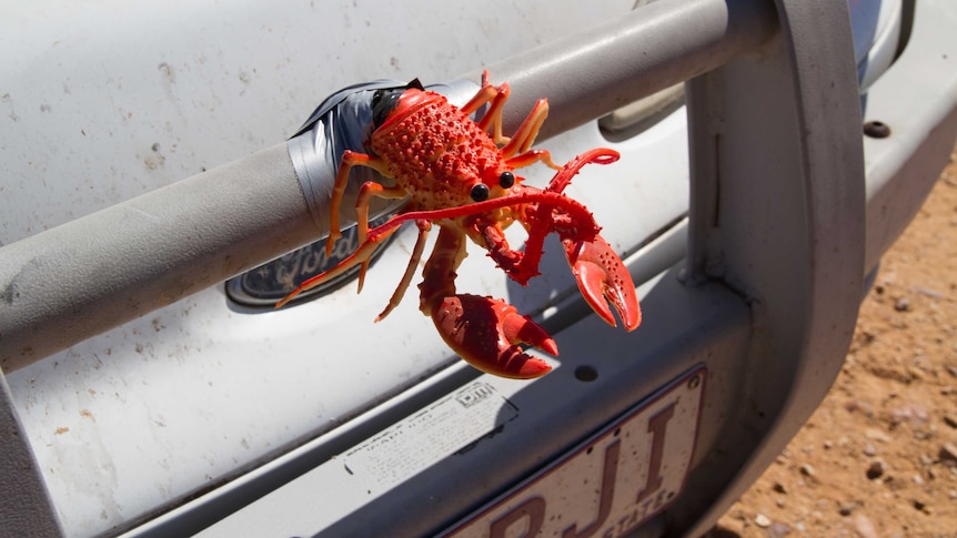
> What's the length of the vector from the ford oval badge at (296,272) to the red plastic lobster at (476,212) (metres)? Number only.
0.28
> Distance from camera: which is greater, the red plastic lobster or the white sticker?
white sticker
